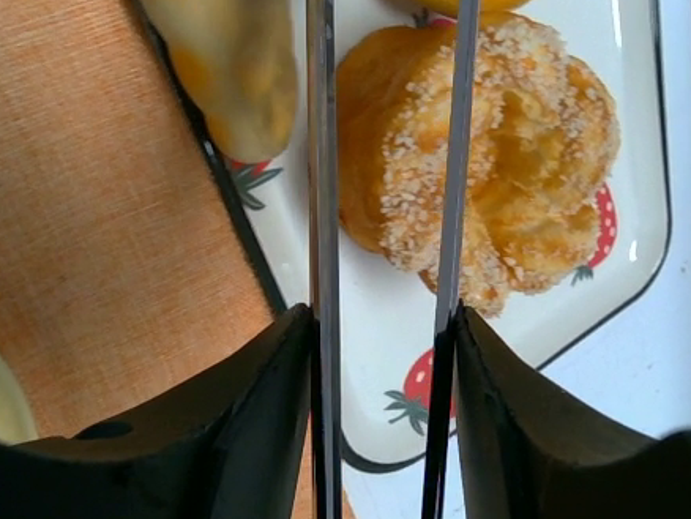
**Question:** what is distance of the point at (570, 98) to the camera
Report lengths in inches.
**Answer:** about 9.2 in

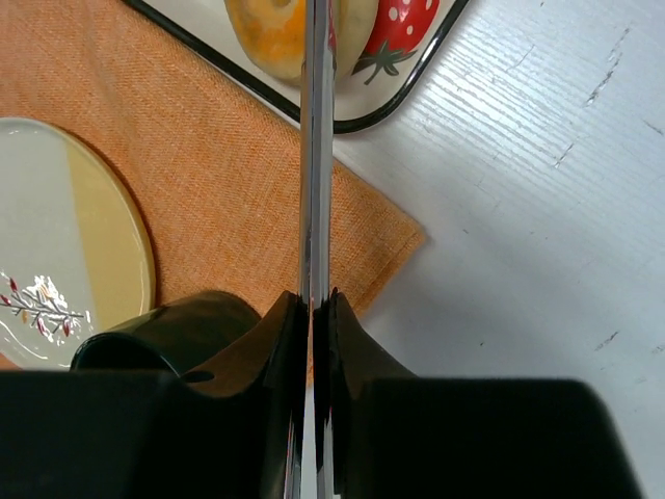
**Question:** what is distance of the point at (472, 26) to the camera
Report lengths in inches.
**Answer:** about 8.0 in

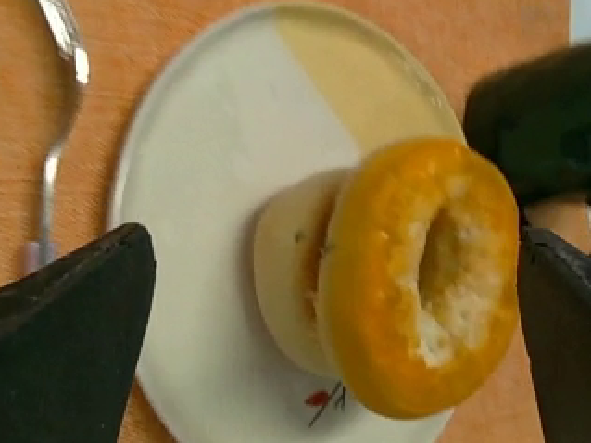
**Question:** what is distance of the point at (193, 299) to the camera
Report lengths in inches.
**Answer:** about 10.7 in

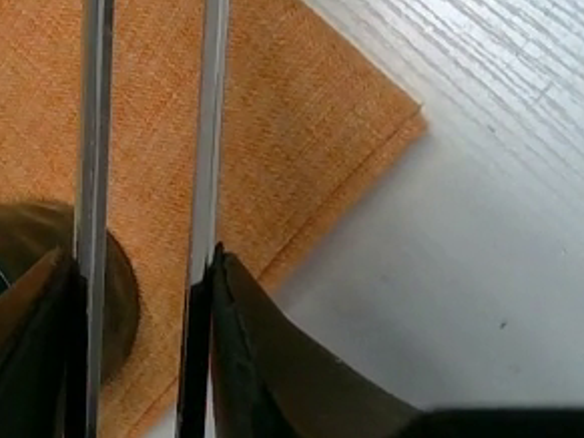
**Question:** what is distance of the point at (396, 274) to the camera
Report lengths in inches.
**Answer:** about 11.6 in

